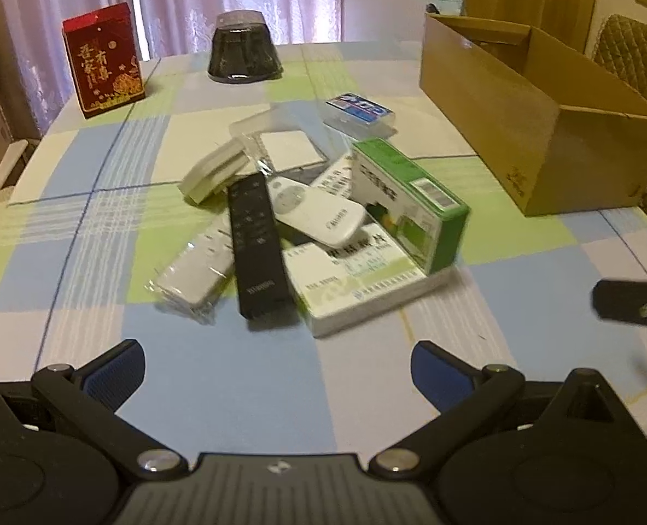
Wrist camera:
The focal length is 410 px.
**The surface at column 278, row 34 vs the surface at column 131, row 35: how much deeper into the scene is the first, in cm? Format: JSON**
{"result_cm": 97.7}

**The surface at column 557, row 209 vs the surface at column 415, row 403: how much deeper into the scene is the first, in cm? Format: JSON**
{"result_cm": 13.8}

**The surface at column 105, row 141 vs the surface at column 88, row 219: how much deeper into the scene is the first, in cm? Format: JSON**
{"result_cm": 10.7}

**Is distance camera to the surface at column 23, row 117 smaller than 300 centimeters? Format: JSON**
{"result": true}

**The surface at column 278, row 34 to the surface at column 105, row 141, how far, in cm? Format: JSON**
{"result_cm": 125.1}

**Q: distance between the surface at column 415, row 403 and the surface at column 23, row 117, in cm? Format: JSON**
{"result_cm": 191.8}

